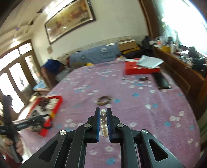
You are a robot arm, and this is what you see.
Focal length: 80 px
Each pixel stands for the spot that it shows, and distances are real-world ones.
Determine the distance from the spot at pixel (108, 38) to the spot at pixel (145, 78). 1.71 meters
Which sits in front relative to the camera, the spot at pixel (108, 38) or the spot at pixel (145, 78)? the spot at pixel (145, 78)
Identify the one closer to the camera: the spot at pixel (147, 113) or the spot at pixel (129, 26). the spot at pixel (147, 113)
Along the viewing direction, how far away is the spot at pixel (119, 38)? 1.55 meters
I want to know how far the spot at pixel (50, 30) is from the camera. 1.76 meters
